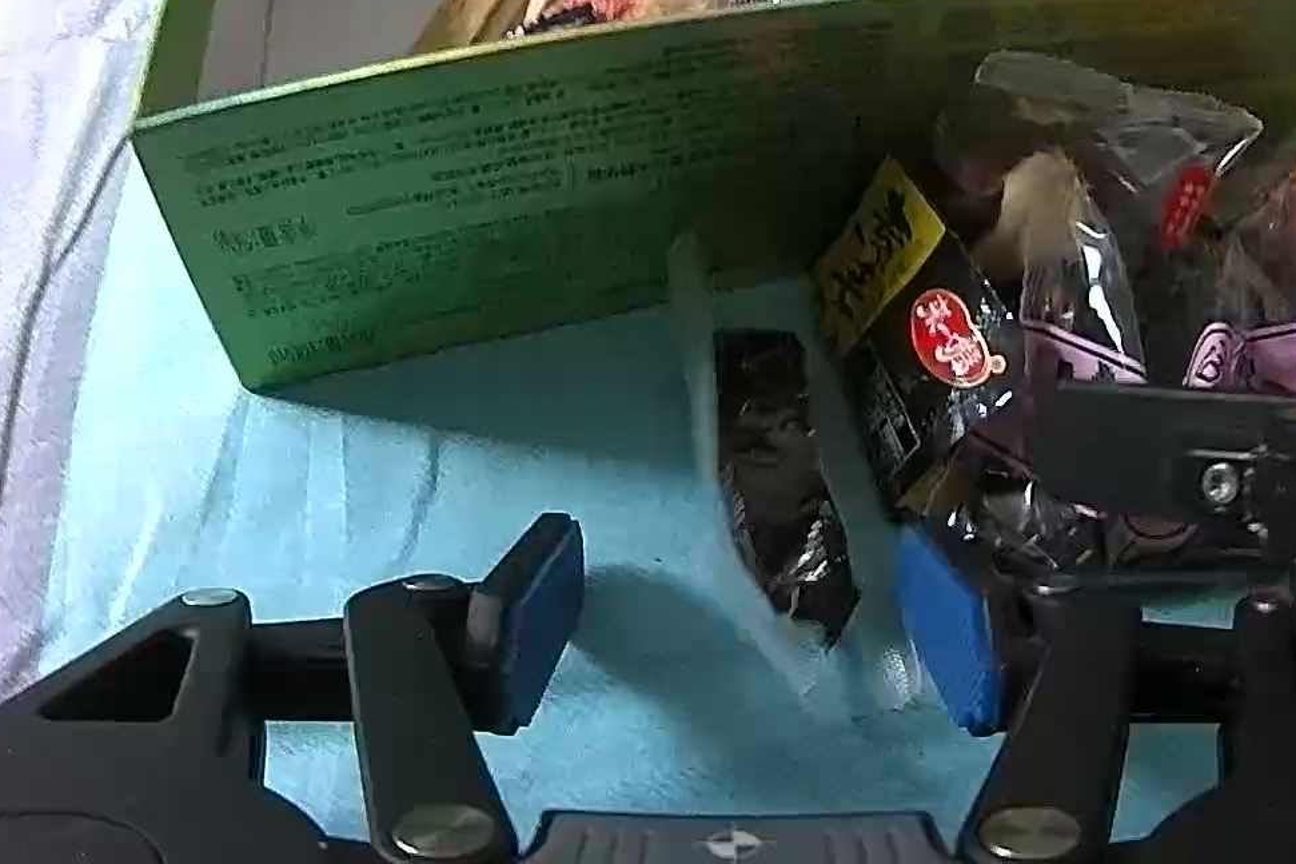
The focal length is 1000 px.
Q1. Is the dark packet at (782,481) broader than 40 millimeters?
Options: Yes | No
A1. No

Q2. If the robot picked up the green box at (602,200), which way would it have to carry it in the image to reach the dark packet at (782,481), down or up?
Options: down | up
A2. down

